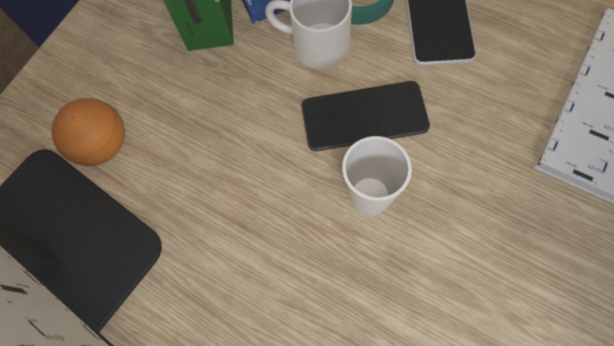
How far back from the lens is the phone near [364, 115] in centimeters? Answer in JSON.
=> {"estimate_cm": 57.6}
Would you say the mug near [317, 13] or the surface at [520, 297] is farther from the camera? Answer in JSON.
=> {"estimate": "mug near [317, 13]"}
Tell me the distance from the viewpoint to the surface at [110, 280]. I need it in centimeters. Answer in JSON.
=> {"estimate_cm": 52.2}
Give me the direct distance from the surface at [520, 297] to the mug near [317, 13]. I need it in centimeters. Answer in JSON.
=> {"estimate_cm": 40.7}
